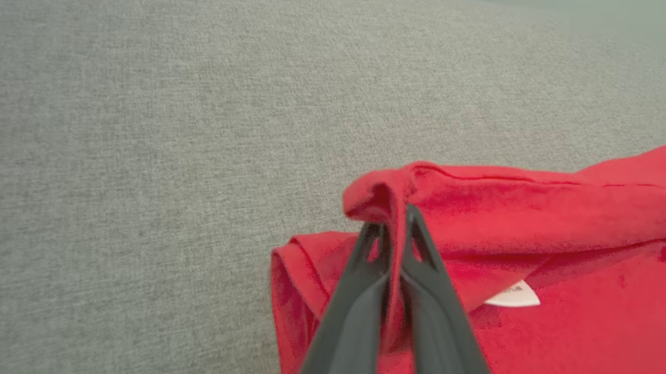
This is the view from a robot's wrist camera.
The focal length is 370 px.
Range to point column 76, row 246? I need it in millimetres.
Around 140 millimetres.
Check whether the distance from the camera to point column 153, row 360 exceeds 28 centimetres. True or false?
False.
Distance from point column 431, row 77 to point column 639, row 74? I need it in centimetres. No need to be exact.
roughly 26 centimetres
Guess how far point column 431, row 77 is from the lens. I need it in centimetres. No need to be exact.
Roughly 24 centimetres from the viewpoint.
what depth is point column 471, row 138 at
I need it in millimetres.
Roughly 212 millimetres from the viewpoint.
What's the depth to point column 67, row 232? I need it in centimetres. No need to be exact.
Maybe 14 centimetres.
